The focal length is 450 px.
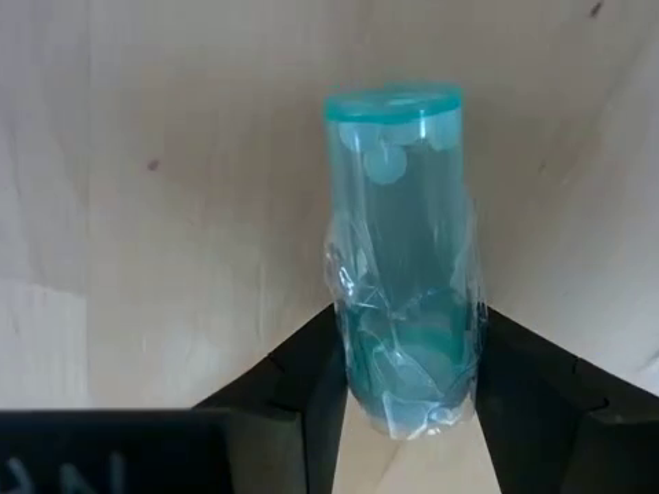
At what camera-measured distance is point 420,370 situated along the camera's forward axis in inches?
3.39

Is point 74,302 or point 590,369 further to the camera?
point 74,302

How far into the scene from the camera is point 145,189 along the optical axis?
96 millimetres

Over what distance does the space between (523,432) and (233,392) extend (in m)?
0.047

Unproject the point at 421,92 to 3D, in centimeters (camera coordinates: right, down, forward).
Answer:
(1.7, -2.8, 7.9)

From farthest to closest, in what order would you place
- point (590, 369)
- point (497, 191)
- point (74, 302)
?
point (74, 302)
point (497, 191)
point (590, 369)

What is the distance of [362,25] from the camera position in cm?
7.5

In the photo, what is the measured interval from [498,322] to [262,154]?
5.8 centimetres

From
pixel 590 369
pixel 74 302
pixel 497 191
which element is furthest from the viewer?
pixel 74 302

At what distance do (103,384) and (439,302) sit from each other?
0.331 feet

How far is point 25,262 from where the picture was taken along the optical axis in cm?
11.0

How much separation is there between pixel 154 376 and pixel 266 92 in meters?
0.086

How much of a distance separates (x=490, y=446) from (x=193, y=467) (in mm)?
70

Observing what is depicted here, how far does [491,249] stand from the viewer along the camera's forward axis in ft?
0.313

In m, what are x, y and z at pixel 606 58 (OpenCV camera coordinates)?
(0.048, -0.033, 0.073)

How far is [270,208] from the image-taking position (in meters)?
0.095

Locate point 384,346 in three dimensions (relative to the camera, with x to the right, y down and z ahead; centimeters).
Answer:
(1.1, 1.9, 8.6)

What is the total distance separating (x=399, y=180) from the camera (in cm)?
7.9

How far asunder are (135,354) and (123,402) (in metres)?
0.022

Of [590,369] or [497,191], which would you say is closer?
[590,369]

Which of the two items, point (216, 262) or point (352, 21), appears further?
point (216, 262)

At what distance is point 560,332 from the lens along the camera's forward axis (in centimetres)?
10.5

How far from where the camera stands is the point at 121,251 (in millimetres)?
105
